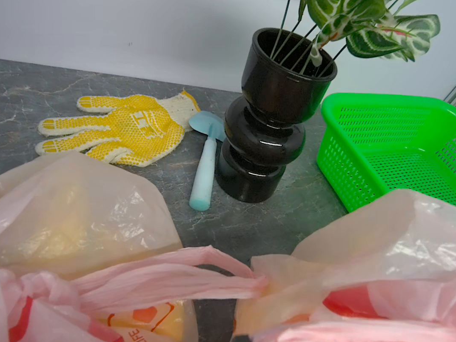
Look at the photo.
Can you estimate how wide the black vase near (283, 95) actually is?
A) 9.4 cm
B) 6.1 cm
A
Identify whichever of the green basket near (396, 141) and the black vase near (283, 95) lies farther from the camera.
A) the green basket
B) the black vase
A
